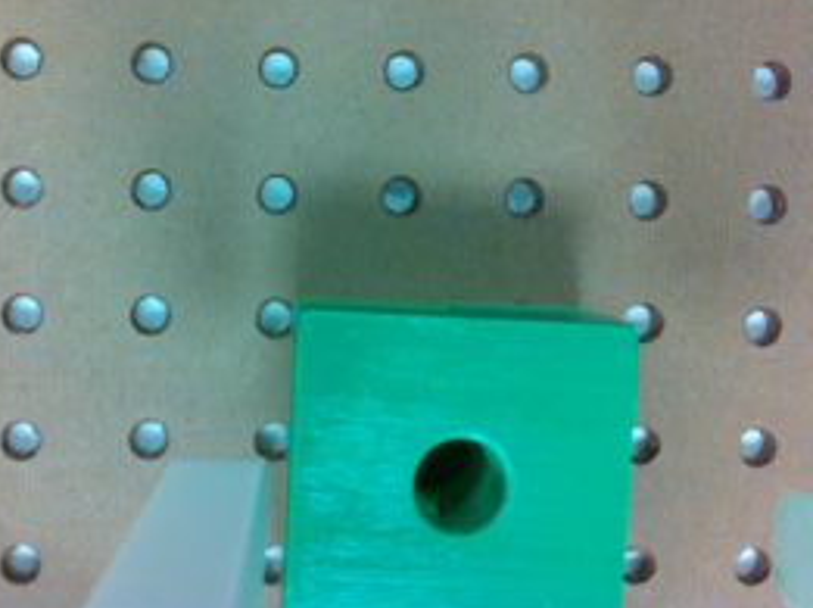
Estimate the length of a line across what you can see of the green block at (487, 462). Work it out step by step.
Physical span: about 5.9 cm
Endpoints: (290, 458), (630, 466)
Span in pixels = sqrt((630 - 290)^2 + (466 - 458)^2) = 340 px
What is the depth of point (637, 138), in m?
0.197
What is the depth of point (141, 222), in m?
0.192
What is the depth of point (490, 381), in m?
0.165
